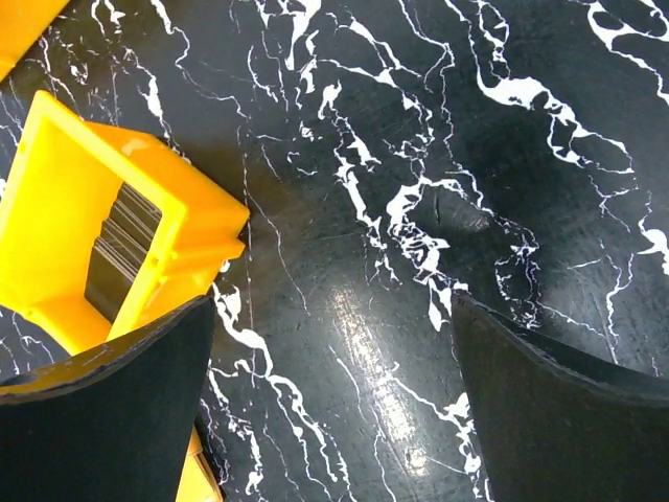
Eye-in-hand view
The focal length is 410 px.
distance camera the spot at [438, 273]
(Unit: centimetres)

23.3 cm or so.

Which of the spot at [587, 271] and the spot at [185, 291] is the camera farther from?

That would be the spot at [185, 291].

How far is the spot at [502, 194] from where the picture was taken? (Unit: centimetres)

Close to 21.6 cm.

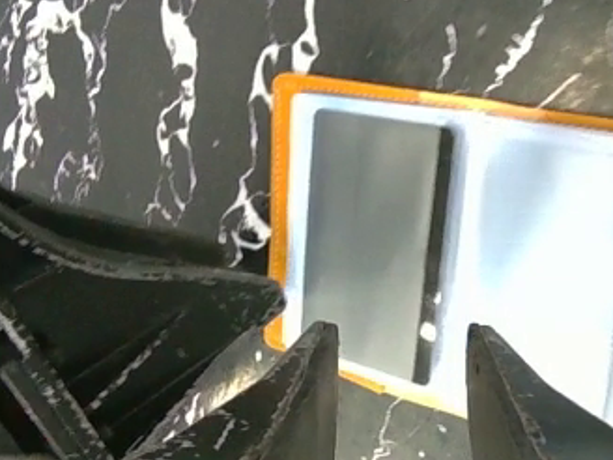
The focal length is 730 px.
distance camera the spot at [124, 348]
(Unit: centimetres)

22.5 cm or so.

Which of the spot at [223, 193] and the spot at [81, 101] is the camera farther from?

That would be the spot at [81, 101].

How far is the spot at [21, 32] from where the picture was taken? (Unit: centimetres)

Close to 36.2 cm.

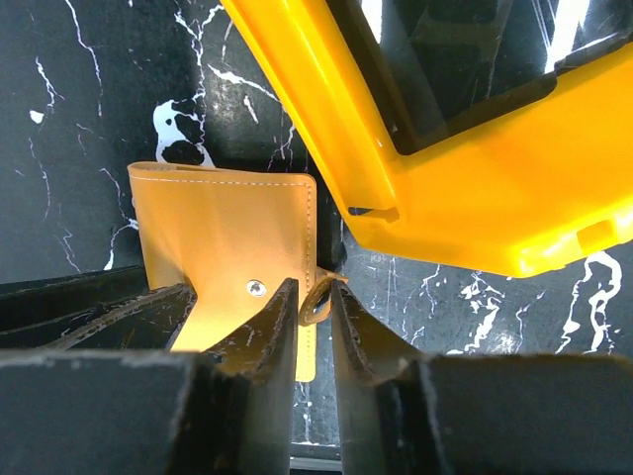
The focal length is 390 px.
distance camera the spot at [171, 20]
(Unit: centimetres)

13.8 cm or so.

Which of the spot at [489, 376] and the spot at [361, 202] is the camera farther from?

That would be the spot at [361, 202].

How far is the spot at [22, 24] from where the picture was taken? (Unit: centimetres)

Close to 14.3 cm.

